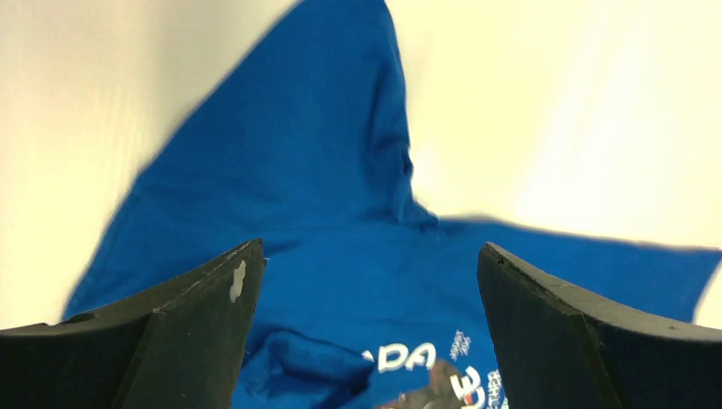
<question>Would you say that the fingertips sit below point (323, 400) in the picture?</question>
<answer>No.</answer>
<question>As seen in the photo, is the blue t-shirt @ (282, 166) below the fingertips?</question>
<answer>No.</answer>
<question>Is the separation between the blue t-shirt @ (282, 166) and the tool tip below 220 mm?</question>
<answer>Yes.</answer>
